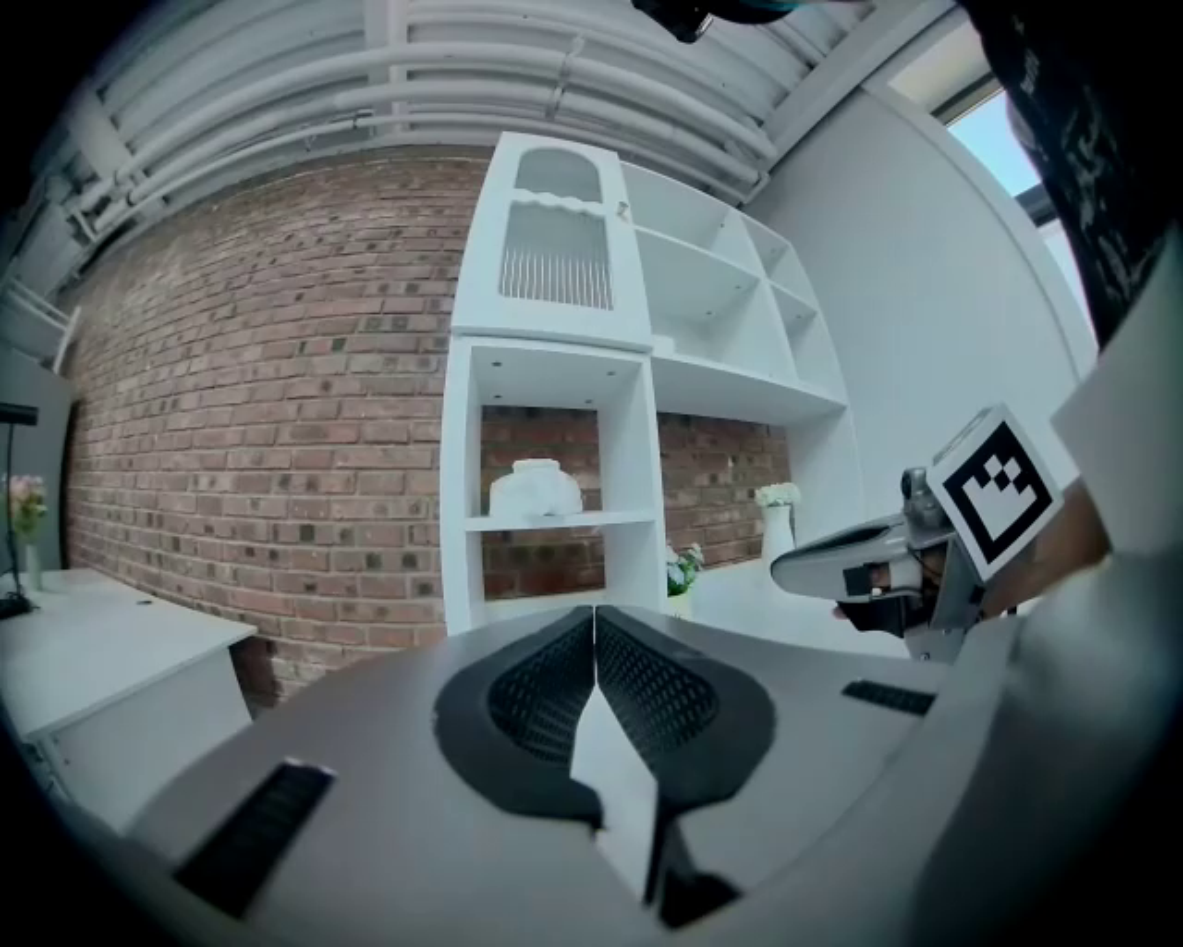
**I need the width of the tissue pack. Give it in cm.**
6.8 centimetres.

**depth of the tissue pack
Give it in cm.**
32.8 centimetres.

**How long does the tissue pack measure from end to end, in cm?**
11.5 centimetres.

